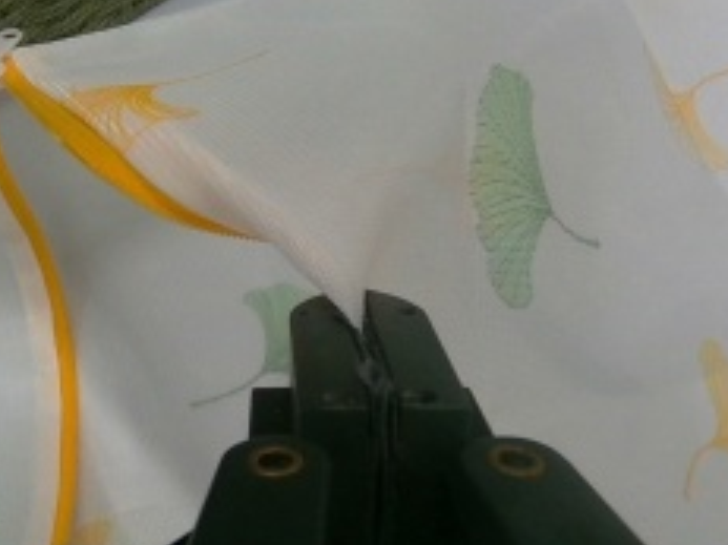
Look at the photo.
[request] what depth is the point at x=534, y=401 at
A) 0.25 metres
B) 0.18 metres
[reply] A
[request] Quick sanity check: the point at x=666, y=307 more than 0.35 metres out from the camera?
A) Yes
B) No
[reply] B
[request] Along the viewing direction, how far away is the point at x=720, y=486?
A) 0.07 metres
B) 0.24 metres
C) 0.13 metres
[reply] B
[request] Tell me whether the point at x=231, y=382 is closer to the camera than the point at x=584, y=105.
A) Yes
B) No
[reply] A
[request] how about the point at x=80, y=458, is it farther than 0.3 metres from the camera
A) Yes
B) No
[reply] B
